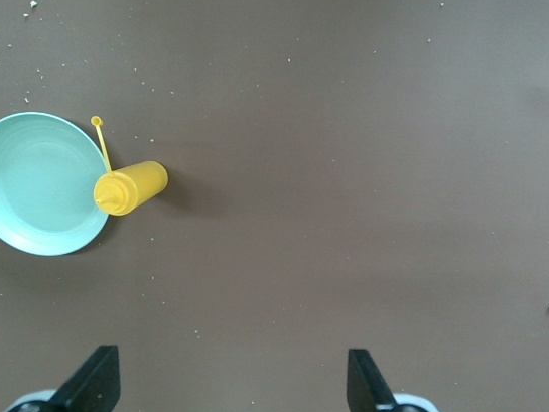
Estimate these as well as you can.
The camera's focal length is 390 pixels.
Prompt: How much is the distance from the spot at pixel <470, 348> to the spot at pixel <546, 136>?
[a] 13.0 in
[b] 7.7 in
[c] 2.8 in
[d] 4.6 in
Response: [a] 13.0 in

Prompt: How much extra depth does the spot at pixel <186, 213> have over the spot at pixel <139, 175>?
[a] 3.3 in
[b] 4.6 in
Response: [b] 4.6 in

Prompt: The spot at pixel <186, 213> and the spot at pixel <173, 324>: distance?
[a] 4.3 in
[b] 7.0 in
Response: [b] 7.0 in

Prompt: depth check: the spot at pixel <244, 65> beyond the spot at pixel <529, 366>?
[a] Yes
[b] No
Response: [b] No

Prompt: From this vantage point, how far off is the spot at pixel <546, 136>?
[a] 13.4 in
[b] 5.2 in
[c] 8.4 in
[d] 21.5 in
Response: [d] 21.5 in

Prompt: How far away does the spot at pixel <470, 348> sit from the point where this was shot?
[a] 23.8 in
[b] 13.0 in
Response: [a] 23.8 in

